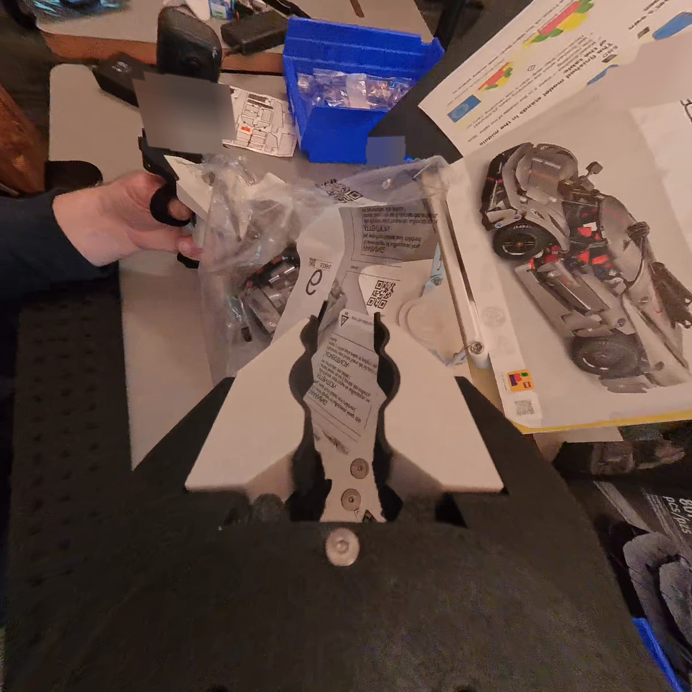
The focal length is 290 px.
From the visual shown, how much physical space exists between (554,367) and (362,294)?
0.176 m

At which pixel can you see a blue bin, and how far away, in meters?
[337, 127], 0.466 meters

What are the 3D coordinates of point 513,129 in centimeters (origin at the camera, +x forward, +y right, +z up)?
(27.3, 15.7, 20.3)

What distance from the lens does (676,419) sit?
0.184 meters

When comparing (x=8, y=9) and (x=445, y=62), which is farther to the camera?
(x=8, y=9)

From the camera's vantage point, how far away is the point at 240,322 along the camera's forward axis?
0.658 feet

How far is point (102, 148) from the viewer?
44.9 centimetres

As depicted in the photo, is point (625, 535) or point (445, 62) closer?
point (625, 535)

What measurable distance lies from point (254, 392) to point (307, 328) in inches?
1.62

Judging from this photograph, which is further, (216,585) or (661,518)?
(661,518)

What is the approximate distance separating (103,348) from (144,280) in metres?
0.108

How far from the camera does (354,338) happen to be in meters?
0.147

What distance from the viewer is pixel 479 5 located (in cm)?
222.5

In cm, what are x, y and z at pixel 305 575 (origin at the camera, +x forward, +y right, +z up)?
(4.6, -0.6, -3.6)

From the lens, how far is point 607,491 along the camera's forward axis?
335mm

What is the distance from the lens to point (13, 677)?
24.3cm

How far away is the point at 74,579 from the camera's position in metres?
0.269

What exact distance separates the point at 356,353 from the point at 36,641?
1.273ft

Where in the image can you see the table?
[89,123]
